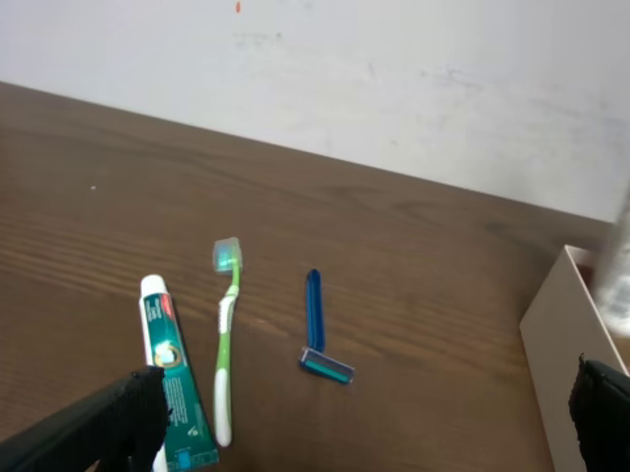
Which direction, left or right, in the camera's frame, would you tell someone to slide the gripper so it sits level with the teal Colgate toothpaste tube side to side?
Left.
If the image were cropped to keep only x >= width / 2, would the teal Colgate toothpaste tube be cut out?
Yes.
